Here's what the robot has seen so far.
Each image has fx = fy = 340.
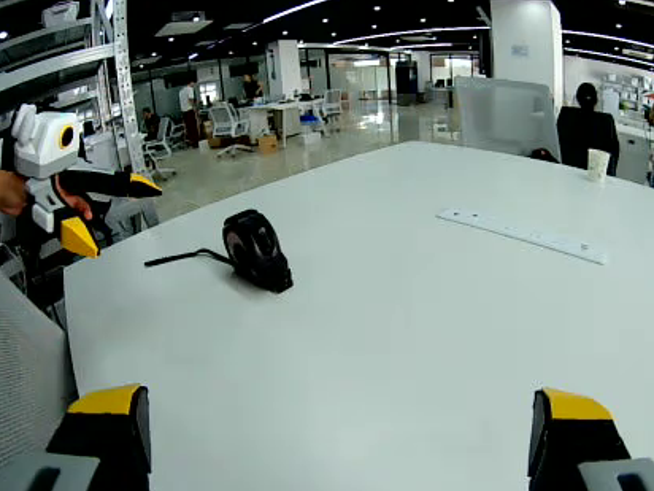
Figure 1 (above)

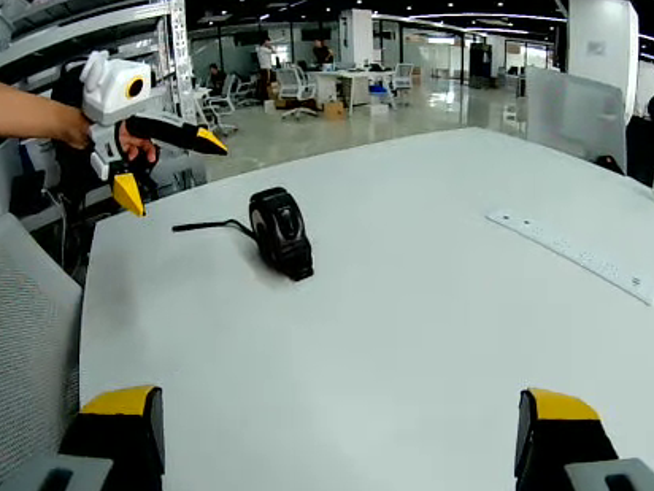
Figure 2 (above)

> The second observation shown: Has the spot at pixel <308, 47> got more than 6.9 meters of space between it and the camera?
No.
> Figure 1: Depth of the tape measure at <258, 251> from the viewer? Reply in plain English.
The distance between the camera and the tape measure at <258, 251> comes out to 0.39 meters.
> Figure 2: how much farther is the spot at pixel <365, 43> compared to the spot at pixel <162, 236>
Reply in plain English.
The additional distance from the camera to the spot at pixel <365, 43>, beyond the spot at pixel <162, 236>, is 4.40 meters.
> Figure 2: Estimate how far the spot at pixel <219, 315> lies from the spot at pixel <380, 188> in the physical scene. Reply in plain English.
As the crow flies, the spot at pixel <380, 188> to the spot at pixel <219, 315> is 0.34 meters.
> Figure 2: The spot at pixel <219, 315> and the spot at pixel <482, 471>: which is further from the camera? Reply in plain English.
When the spot at pixel <219, 315> and the spot at pixel <482, 471> are compared by camera distance, the farther is the spot at pixel <219, 315>.
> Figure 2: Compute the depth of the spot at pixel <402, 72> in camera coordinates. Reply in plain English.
The depth of the spot at pixel <402, 72> is 4.63 meters.
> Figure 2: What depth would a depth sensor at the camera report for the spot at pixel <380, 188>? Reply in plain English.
The estimated depth of the spot at pixel <380, 188> from the camera is 0.54 meters.
